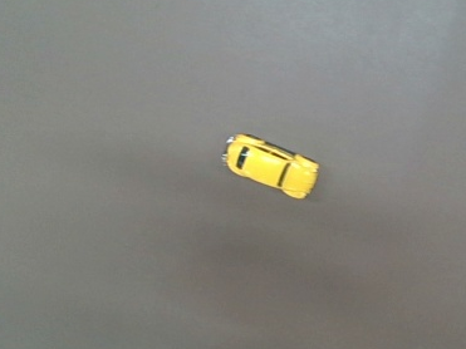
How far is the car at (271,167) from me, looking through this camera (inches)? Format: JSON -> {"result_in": 21.2}
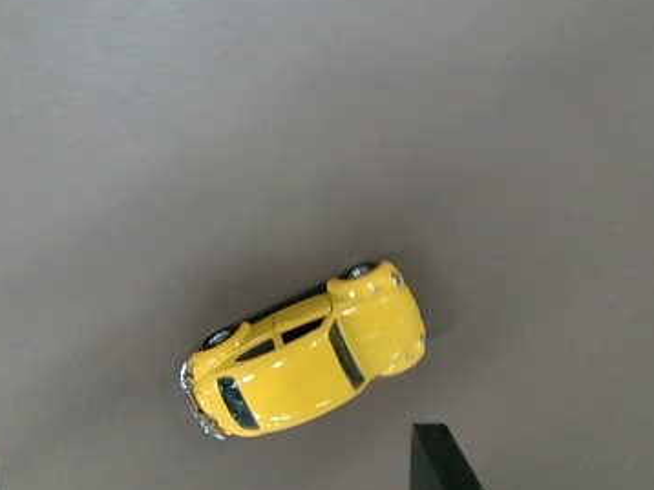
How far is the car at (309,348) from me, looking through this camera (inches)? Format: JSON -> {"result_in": 11.3}
